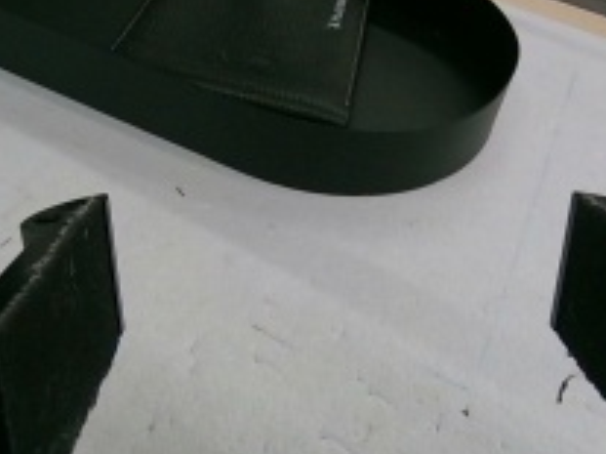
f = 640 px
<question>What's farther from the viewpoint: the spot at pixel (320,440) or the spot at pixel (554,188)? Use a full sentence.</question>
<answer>Between the spot at pixel (554,188) and the spot at pixel (320,440), the one that lies farther from the camera is the spot at pixel (554,188).</answer>
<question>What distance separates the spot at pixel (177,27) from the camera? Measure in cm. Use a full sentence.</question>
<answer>The camera sees the spot at pixel (177,27) at a depth of 27.0 centimetres.</answer>
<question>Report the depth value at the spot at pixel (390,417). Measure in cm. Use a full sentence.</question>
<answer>The estimated depth of the spot at pixel (390,417) from the camera is 17.4 centimetres.</answer>
